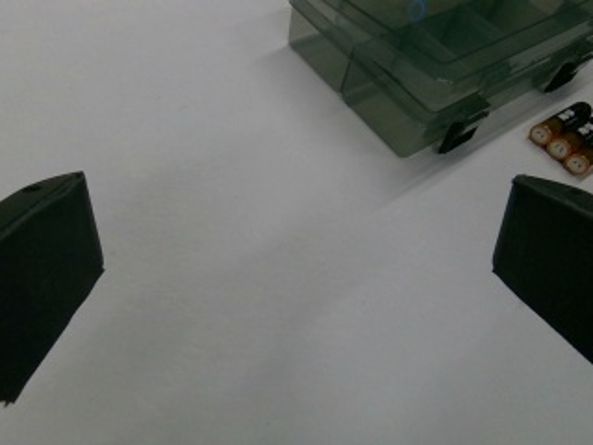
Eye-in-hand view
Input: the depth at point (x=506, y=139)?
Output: About 27.8 cm from the camera.
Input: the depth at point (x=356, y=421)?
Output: About 17.2 cm from the camera.
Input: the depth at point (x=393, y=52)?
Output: About 22.0 cm from the camera.
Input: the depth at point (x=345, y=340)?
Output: About 19.0 cm from the camera.
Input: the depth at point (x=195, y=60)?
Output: About 27.2 cm from the camera.
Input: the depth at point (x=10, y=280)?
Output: About 6.2 cm from the camera.
